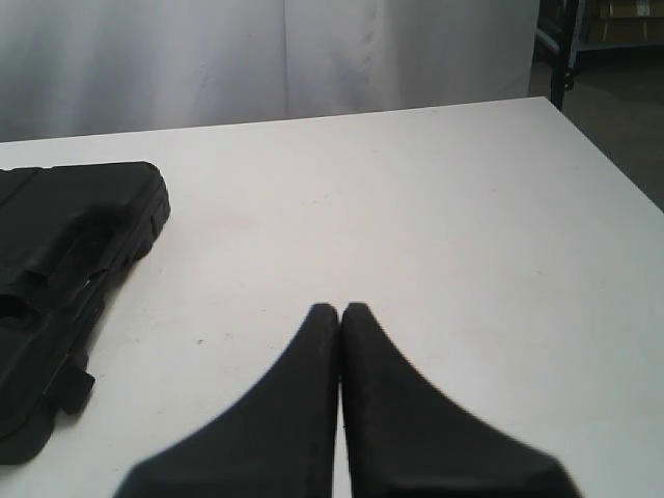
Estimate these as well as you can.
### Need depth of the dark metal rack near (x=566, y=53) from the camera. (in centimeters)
Somewhere near 84.9 centimeters.

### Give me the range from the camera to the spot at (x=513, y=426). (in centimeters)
Around 29.3 centimeters.

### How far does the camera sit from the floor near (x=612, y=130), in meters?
Close to 1.941 meters.

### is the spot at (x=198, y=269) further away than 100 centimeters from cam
Nope.

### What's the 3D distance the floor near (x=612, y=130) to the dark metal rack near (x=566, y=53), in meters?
approx 1.285 meters

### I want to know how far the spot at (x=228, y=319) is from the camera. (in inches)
It's about 14.8 inches away.

